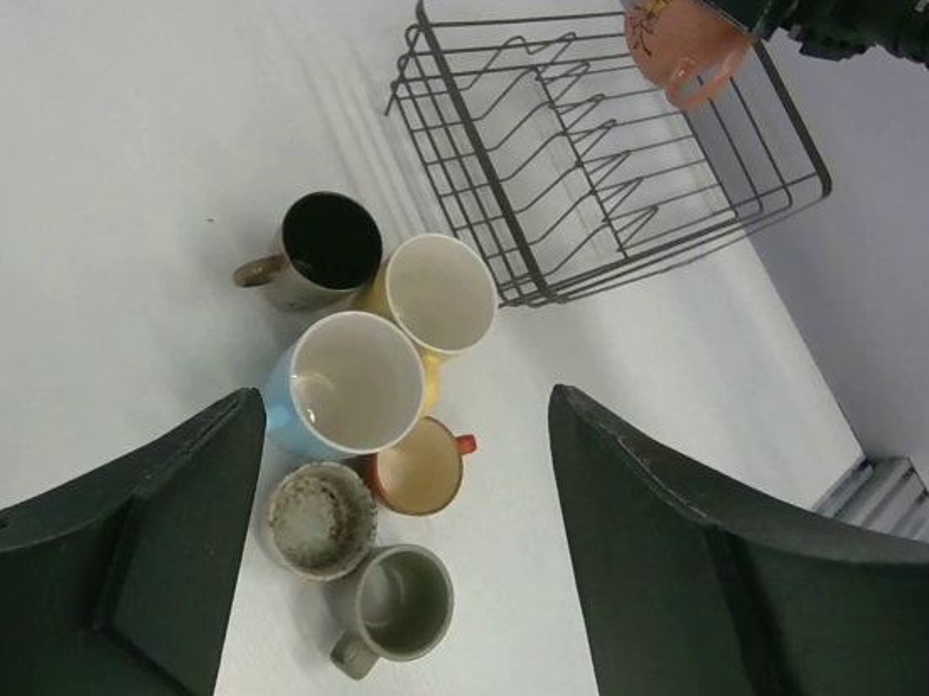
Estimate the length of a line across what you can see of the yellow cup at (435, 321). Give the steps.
Actual span ≈ 7.8 cm
Edge pixels: (376, 275), (469, 348)
Span in the image = √((469 − 376)² + (348 − 275)²) = 118 px
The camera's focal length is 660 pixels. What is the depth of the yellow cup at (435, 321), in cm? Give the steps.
Distance = focal length × actual span ÷ span in the image = 660 × 7.8 ÷ 118 = 43.6 cm
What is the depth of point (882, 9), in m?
0.388
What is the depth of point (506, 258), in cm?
56.4
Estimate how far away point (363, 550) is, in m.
0.413
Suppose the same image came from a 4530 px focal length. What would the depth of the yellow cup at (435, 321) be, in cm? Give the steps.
Distance = focal length × actual span ÷ span in the image = 4530 × 7.8 ÷ 118 = 299.4 cm
